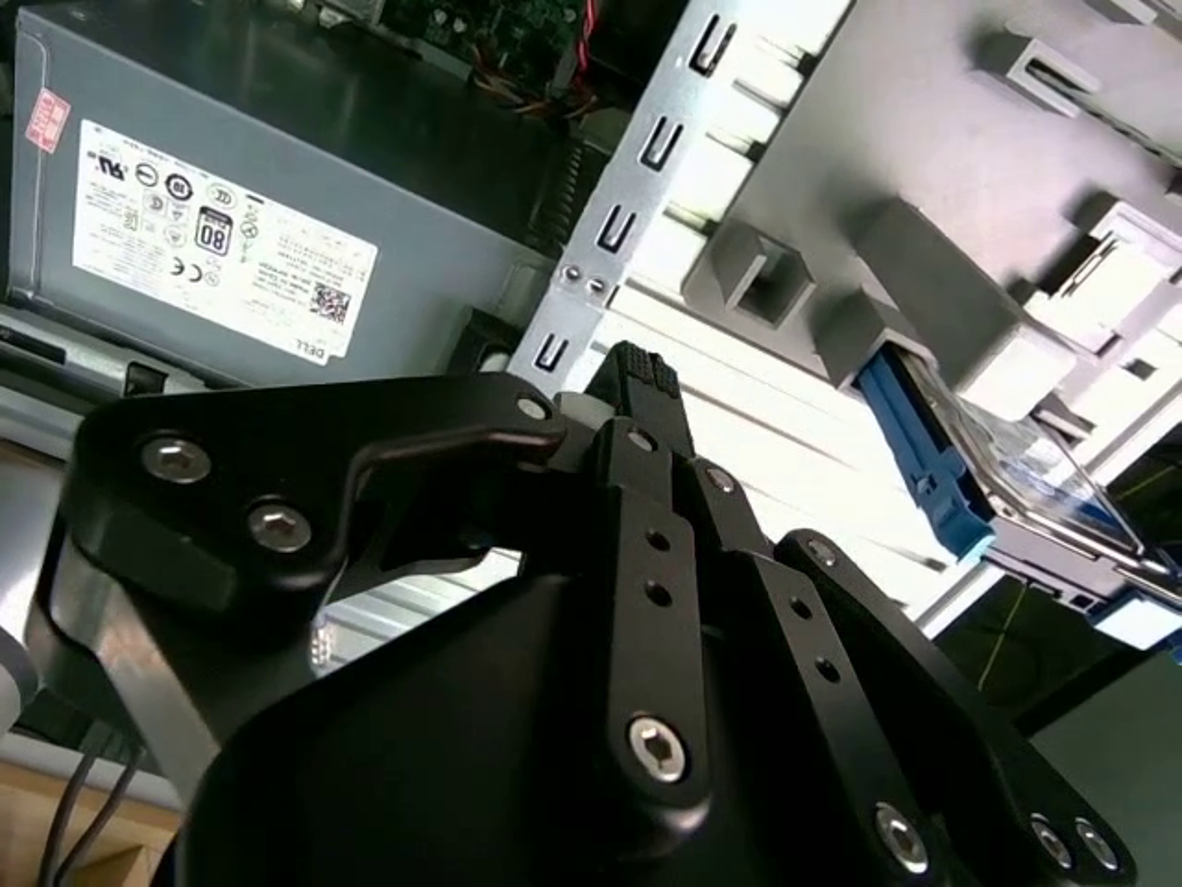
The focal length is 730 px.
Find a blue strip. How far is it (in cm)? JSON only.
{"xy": [933, 470], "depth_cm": 26.8}
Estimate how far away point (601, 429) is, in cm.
12.2
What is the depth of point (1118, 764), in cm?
158.3
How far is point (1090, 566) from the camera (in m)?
0.25
